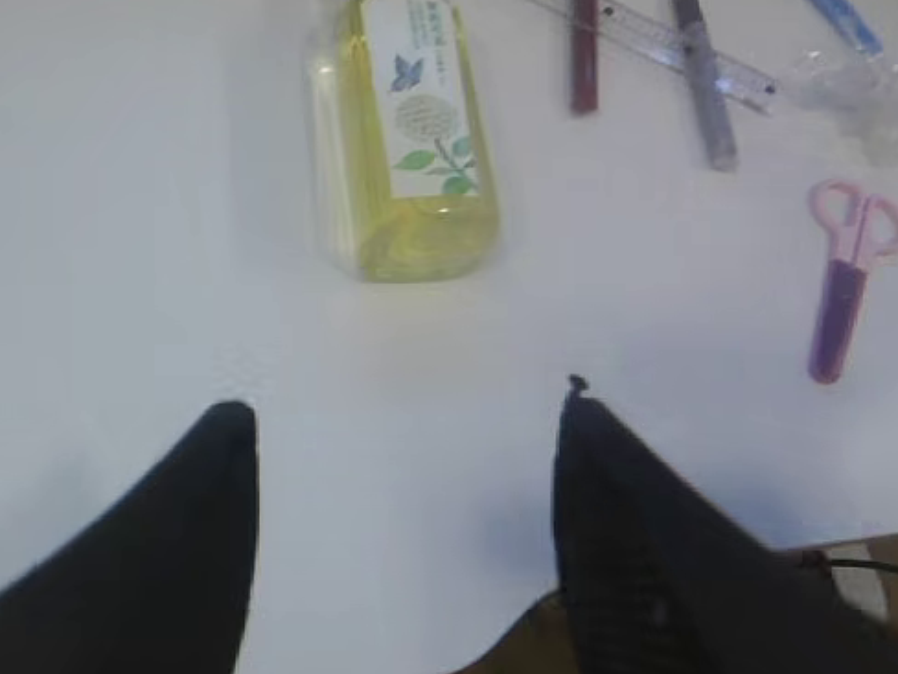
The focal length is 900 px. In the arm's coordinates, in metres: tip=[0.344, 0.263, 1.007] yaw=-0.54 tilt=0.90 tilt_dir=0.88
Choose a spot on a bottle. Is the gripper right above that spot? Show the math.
Bottle: pixel (424, 218)
Spot straight below the gripper: (270, 640)
Offset right in the image ≈ 0.048 m
Offset up in the image ≈ 0.153 m
Image right, in the arm's axes = (cos(yaw), sin(yaw)) = (cos(-0.54), sin(-0.54)) = (0.858, -0.514)
Image up, in the arm's axes = (-sin(yaw), cos(yaw)) = (0.514, 0.858)
Move = offset right · image right + offset up · image up = 0.048 · (0.858, -0.514) + 0.153 · (0.514, 0.858) = (0.120, 0.107) m
New position = tip + move = (0.344, 0.263) + (0.120, 0.107) = (0.464, 0.370) m
Distance to move = √(0.120² + 0.107²) = 0.161 m
Lined up (within 0.02 m)? 0.161 ≥ 0.02, so no
